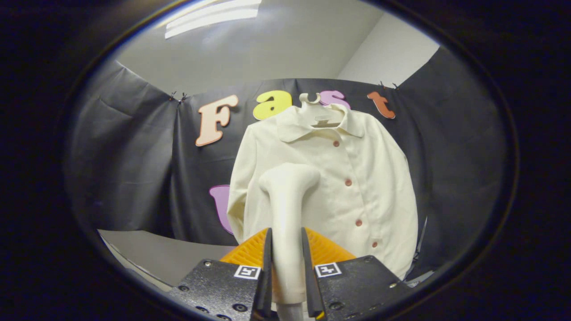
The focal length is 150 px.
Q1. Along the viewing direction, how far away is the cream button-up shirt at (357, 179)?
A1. approximately 11.4 inches

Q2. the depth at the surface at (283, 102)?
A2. approximately 29.6 inches

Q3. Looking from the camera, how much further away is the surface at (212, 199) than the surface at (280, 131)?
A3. approximately 11.8 inches

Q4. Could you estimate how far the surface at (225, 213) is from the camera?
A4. approximately 23.5 inches

